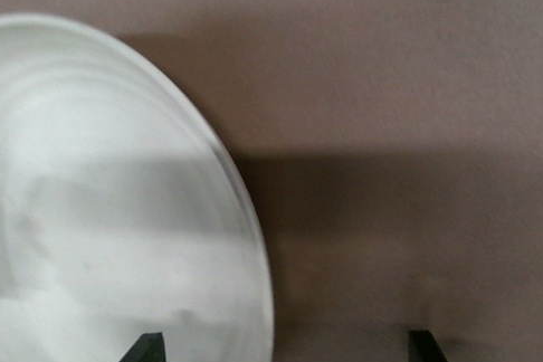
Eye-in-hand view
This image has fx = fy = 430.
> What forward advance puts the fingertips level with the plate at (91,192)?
2.5 centimeters
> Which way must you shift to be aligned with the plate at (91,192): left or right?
left
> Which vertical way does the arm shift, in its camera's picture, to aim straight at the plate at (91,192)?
up
